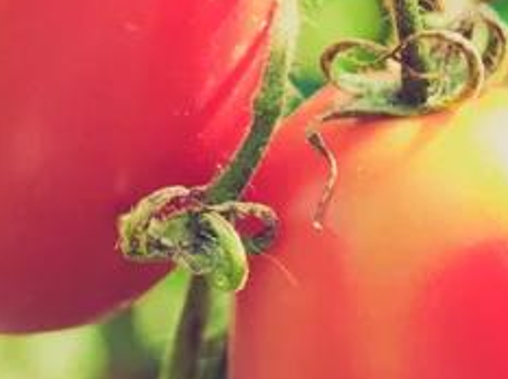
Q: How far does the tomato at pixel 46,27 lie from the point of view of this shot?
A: 28.0 cm.
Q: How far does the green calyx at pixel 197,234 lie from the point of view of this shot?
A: 27.0 cm.
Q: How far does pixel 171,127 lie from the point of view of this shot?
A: 28.4 cm.
